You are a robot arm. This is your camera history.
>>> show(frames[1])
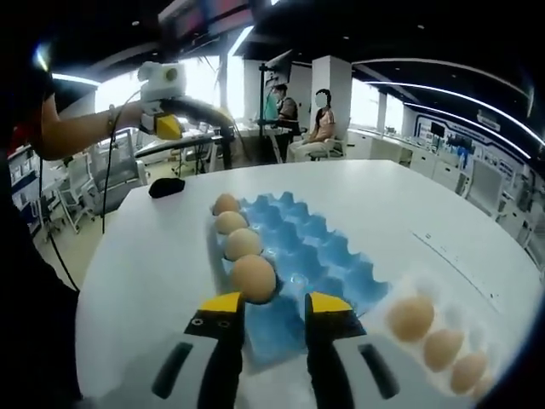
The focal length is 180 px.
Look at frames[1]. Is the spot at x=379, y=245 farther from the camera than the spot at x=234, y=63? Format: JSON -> {"answer": false}
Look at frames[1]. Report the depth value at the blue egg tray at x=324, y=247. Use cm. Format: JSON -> {"answer_cm": 20.1}
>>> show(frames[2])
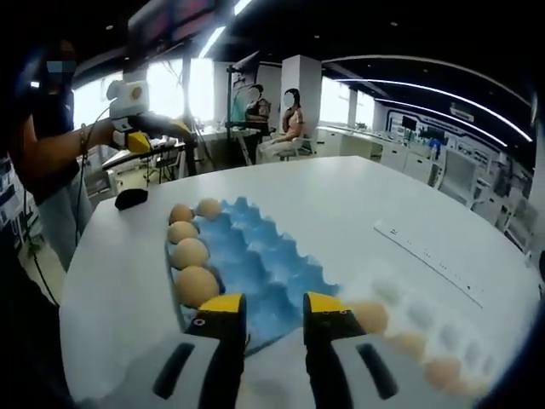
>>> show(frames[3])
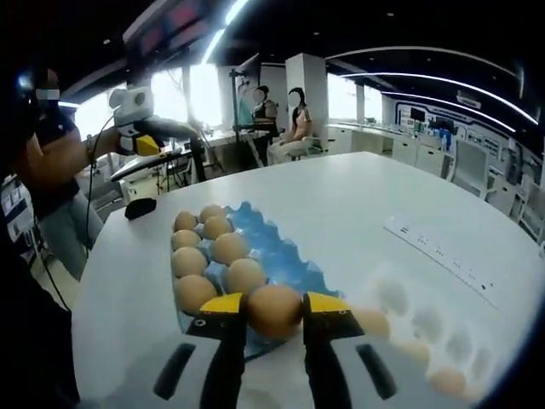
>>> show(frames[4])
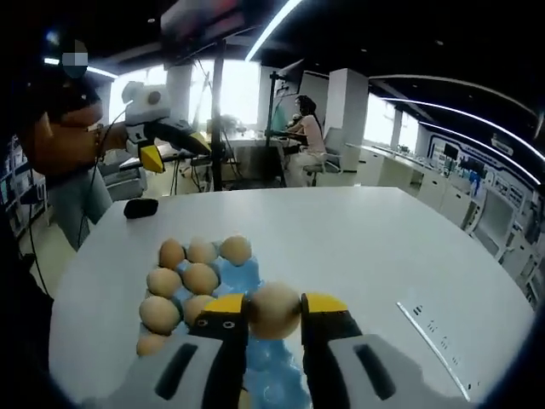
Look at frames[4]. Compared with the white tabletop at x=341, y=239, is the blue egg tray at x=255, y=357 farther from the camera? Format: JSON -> {"answer": false}
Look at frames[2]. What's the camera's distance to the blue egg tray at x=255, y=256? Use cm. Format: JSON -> {"answer_cm": 18.7}
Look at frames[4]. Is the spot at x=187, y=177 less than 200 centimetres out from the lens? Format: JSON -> {"answer": false}
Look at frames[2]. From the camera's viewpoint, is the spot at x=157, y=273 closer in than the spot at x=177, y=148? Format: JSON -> {"answer": true}
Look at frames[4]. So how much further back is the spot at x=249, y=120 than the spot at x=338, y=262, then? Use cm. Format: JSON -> {"answer_cm": 356.9}
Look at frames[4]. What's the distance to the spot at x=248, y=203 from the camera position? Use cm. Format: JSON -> {"answer_cm": 45.1}
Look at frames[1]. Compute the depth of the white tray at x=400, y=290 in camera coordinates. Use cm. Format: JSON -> {"answer_cm": 13.3}
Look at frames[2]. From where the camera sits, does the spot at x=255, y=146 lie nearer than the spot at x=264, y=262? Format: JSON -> {"answer": false}
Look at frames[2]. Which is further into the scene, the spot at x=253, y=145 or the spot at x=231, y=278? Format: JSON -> {"answer": "spot at x=253, y=145"}
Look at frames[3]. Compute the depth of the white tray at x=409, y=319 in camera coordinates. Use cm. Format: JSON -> {"answer_cm": 10.3}
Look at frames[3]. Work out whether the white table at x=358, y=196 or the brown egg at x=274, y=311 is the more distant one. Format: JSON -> {"answer": "white table"}
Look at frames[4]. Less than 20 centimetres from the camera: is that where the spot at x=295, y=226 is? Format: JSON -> {"answer": false}
